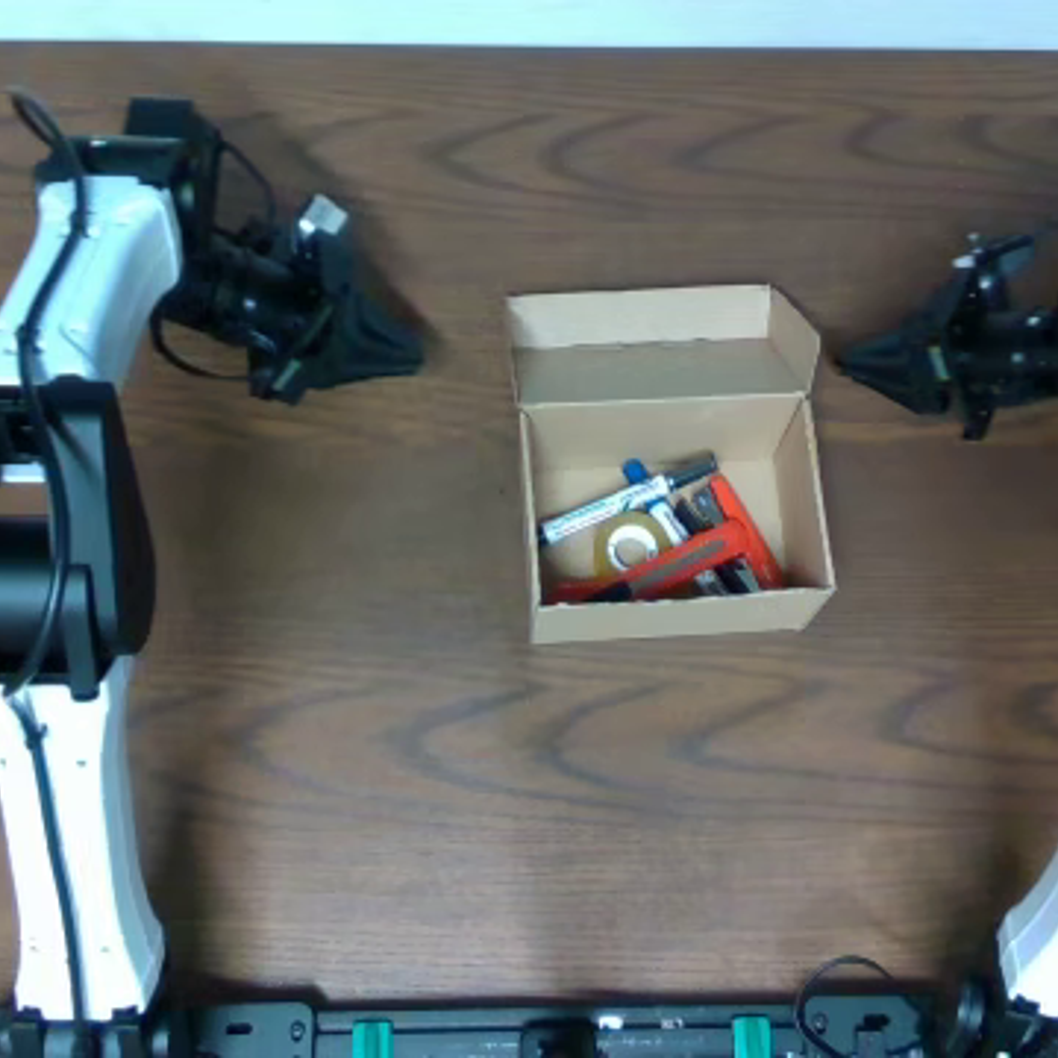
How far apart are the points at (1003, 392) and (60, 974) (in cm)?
65.0
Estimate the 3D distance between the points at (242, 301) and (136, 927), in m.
0.362
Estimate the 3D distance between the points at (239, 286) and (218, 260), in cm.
2.0
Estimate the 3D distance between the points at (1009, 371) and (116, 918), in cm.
61.6
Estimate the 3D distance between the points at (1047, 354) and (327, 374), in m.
0.451
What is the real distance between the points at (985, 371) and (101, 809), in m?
0.592
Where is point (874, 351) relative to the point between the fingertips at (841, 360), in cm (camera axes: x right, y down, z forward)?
2.1, -0.5, -0.7
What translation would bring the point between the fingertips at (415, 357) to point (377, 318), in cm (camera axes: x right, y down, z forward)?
-2.3, -2.3, -2.0
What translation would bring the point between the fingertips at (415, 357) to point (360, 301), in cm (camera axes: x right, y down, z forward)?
-3.4, -3.3, -2.8
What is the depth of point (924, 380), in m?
0.879
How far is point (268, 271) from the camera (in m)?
0.820
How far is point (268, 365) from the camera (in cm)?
85.0
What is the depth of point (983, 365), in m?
0.859
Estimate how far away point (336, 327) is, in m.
0.832
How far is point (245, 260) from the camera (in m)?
0.813
